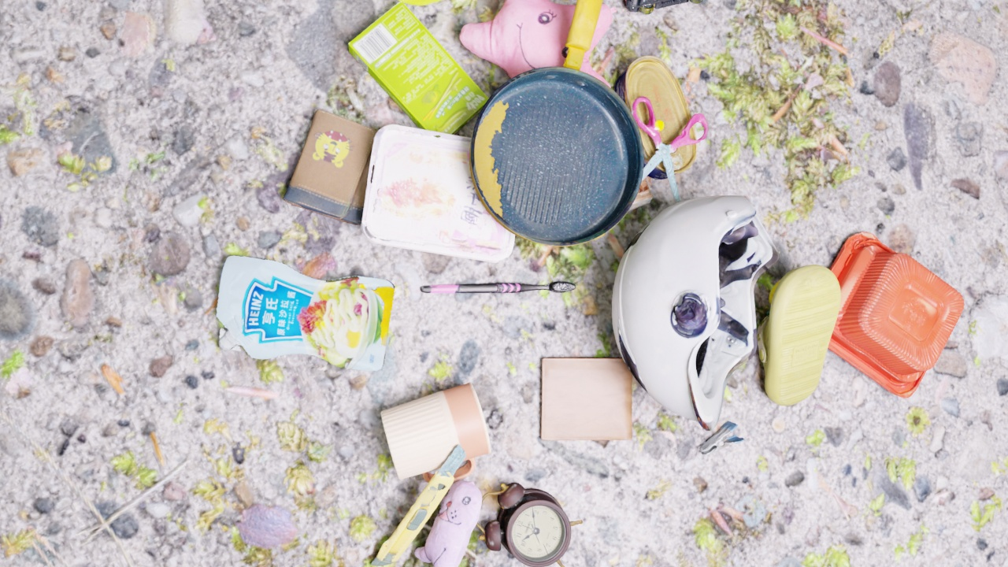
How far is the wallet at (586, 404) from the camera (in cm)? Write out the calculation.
Edge pixels: (540, 399), (632, 399)
Actual size across the view: about 11.2 cm
Size in the image = 632 - 540 = 92 px
Focal length: about 720 px
Distance from the camera = focal length * actual size / size in the image = 720 * 11.2 / 92 = 87.7 cm
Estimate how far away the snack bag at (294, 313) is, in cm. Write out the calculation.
Edge pixels: (217, 303), (388, 327)
Actual size across the view: about 19.3 cm
Size in the image = sqrt((388 - 217)^2 + (327 - 303)^2) = 173 px
Distance from the camera = focal length * actual size / size in the image = 720 * 19.3 / 173 = 80.3 cm
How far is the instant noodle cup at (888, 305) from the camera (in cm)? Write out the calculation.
Edge pixels: (830, 267), (946, 345)
Actual size across the view: about 17.9 cm
Size in the image = sqrt((946 - 830)^2 + (345 - 267)^2) = 140 px
Distance from the camera = focal length * actual size / size in the image = 720 * 17.9 / 140 = 92.1 cm
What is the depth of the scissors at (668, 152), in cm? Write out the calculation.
Edge pixels: (638, 96), (678, 201)
Actual size across the view: about 13.3 cm
Size in the image = sqrt((678 - 638)^2 + (201 - 96)^2) = 112 px
Distance from the camera = focal length * actual size / size in the image = 720 * 13.3 / 112 = 85.5 cm
